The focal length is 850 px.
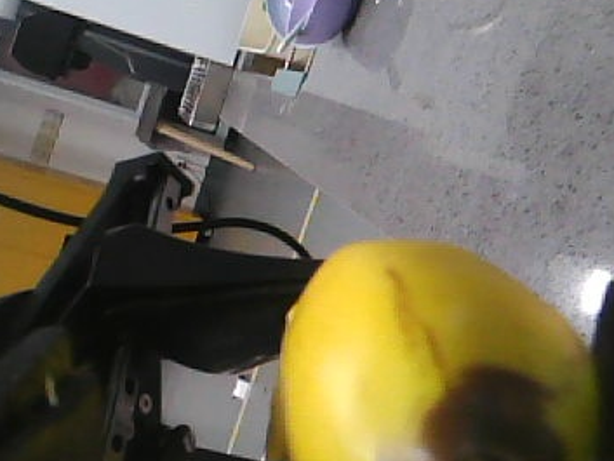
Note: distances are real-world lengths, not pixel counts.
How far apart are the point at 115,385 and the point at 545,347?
155mm

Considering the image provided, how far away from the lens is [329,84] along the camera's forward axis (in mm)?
987

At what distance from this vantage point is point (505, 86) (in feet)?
1.871

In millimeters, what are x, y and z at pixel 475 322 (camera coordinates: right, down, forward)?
(18, 10, 92)

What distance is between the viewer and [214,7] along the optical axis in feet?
8.181

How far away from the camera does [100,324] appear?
0.231 meters

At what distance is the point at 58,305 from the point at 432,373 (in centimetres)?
16.1

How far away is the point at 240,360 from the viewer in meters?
0.242

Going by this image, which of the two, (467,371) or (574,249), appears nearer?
(467,371)

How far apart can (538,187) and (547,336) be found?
1.384 feet

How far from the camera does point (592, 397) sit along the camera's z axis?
0.093 meters

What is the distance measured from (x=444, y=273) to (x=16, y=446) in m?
0.050

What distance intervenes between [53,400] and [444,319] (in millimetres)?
47

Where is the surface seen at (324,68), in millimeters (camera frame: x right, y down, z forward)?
(21, -196, 1024)

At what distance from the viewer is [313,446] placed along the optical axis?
0.314 feet

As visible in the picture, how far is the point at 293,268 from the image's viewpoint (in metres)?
0.221

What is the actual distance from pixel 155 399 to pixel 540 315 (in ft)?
0.530

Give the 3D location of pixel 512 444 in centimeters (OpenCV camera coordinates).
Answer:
(2.0, 2.0, 8.5)

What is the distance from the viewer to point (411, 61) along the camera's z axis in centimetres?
74.8

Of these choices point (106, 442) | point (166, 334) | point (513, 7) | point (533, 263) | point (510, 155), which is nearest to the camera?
point (106, 442)

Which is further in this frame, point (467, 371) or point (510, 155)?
point (510, 155)

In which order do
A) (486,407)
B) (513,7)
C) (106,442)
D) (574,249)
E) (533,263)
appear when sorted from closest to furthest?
(486,407)
(106,442)
(574,249)
(533,263)
(513,7)
